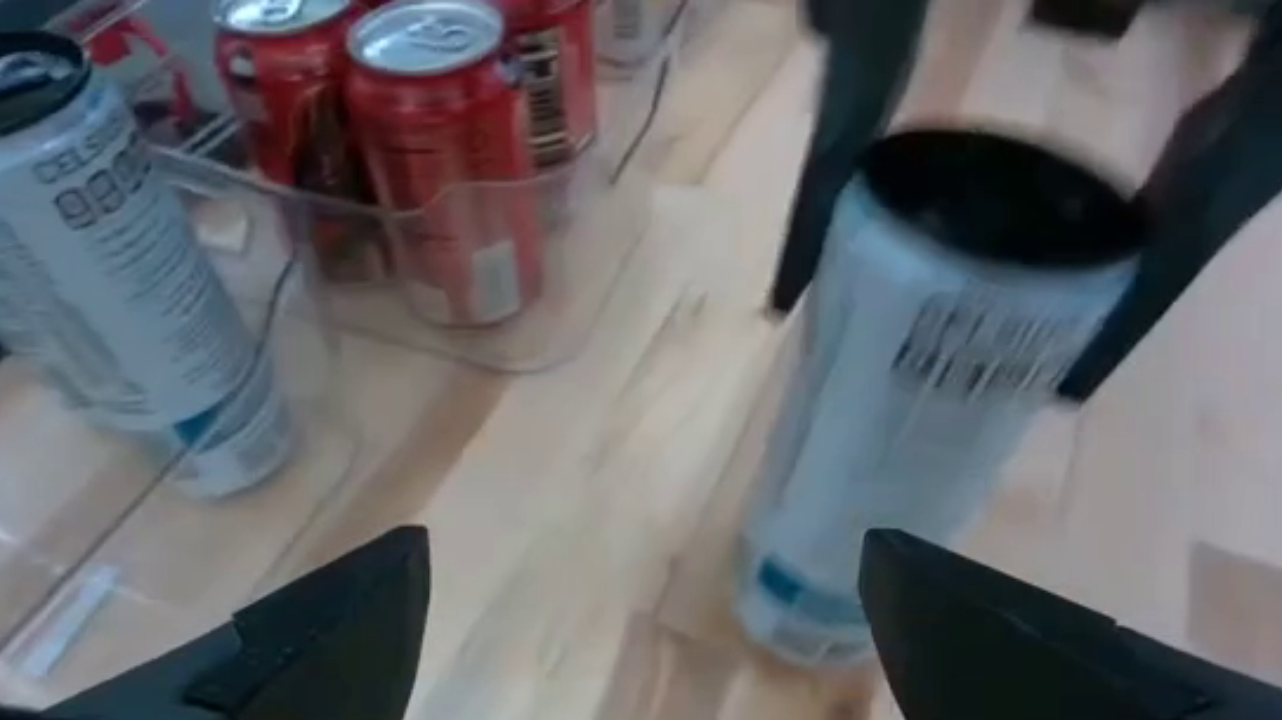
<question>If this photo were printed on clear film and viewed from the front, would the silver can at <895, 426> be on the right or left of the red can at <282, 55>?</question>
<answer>Right</answer>
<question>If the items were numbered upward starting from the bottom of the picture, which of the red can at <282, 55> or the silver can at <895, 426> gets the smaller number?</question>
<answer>The silver can</answer>
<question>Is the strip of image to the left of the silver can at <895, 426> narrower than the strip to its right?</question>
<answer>No</answer>
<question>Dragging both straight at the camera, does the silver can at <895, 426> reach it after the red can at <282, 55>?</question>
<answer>No</answer>
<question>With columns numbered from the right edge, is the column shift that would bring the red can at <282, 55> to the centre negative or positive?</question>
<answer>Negative</answer>
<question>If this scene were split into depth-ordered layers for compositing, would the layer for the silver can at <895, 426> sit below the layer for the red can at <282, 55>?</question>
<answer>No</answer>
